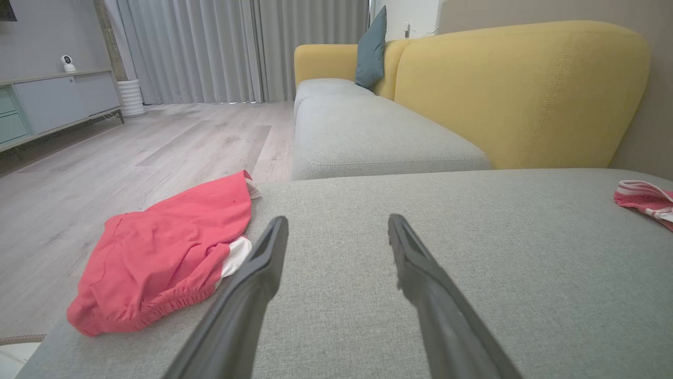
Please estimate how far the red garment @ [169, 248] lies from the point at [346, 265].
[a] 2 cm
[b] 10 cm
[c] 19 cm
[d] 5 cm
c
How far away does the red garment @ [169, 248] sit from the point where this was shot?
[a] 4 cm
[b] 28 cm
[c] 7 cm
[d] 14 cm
b
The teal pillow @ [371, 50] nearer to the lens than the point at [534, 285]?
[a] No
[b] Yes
a
